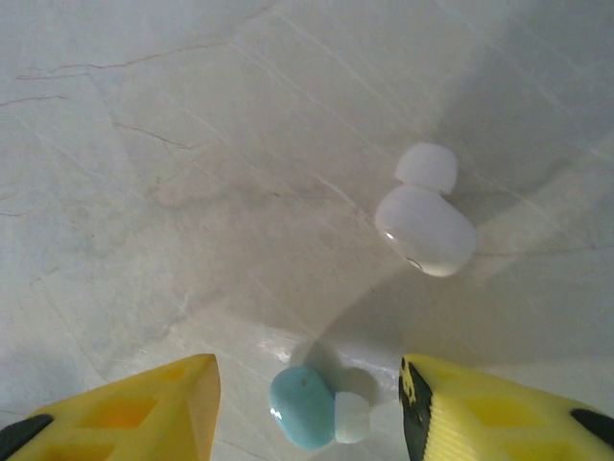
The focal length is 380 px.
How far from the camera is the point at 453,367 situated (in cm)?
8.1

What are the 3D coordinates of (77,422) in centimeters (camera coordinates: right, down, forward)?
(-3.7, 3.1, 6.2)

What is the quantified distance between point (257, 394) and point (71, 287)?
0.246 ft

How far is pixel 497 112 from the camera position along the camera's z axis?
0.256 ft

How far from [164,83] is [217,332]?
73mm

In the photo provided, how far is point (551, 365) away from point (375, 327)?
0.040 meters

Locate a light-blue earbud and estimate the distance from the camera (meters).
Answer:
(309,408), 0.097 meters

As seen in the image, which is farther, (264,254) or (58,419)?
(264,254)

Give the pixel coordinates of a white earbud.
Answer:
(425, 227)

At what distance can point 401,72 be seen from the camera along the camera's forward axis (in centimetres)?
8.2

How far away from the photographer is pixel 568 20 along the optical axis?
71 millimetres

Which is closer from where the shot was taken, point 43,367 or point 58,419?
point 58,419

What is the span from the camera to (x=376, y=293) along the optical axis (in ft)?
0.311

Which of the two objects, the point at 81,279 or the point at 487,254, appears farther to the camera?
the point at 81,279

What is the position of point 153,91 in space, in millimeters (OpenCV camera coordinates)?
(-41, -39, 103)

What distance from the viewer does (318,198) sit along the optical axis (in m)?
0.094

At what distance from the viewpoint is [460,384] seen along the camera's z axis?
7.2 cm

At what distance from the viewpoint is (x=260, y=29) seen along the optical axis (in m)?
0.090

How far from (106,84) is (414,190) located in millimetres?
92
